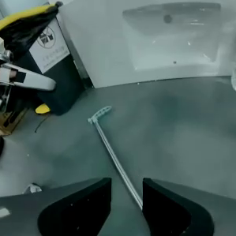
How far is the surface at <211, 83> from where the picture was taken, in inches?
About 20.0 in from the camera.
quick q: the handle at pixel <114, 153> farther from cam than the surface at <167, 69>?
no
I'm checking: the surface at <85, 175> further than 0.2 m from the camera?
yes
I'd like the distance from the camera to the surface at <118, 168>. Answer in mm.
Close to 354 mm.
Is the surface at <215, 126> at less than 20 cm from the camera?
no
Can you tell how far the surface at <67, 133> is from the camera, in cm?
I'd estimate 55.3 cm.
